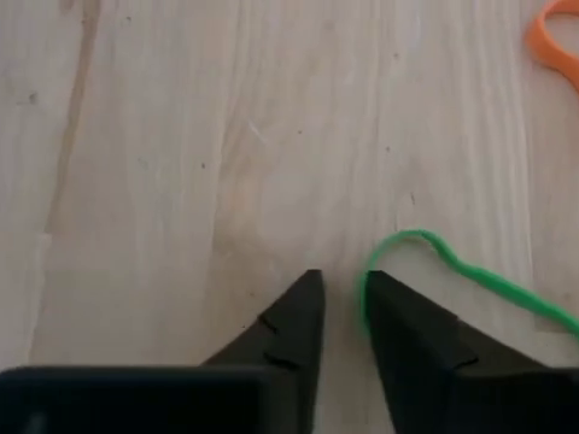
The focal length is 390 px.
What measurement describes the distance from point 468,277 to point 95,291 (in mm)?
92

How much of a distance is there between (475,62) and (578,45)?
0.035 meters

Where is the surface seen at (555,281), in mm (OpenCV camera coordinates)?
(74, 18, 104)

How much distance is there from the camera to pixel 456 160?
0.108 m

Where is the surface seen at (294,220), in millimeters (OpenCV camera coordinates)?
(1, 1, 96)

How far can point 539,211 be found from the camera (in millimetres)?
109

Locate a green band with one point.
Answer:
[467,289]

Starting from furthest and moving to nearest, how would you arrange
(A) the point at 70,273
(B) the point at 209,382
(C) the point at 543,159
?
(C) the point at 543,159 → (A) the point at 70,273 → (B) the point at 209,382

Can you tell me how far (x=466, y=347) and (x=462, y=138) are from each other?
6.8cm

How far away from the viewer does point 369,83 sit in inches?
4.31

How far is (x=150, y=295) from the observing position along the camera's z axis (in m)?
0.089

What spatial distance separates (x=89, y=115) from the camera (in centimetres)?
9.2

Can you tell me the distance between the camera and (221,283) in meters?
0.092

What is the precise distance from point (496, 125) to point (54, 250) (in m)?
0.120

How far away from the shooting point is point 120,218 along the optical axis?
0.091 m

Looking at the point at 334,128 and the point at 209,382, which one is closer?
the point at 209,382

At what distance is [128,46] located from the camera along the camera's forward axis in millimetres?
96

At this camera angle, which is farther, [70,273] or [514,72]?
[514,72]
